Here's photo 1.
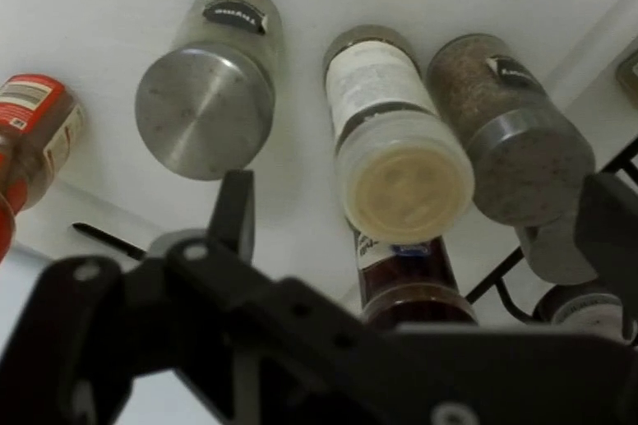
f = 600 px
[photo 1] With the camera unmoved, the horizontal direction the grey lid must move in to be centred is right.
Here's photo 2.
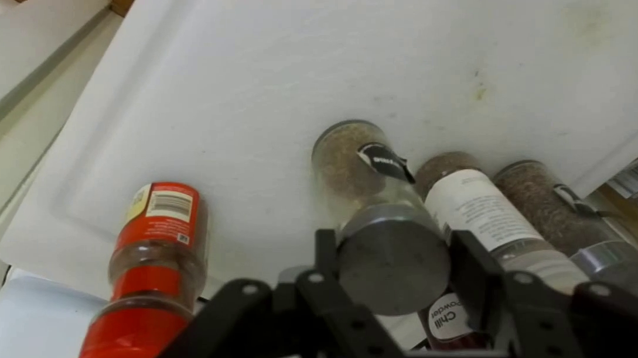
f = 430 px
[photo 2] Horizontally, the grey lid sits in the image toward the right.
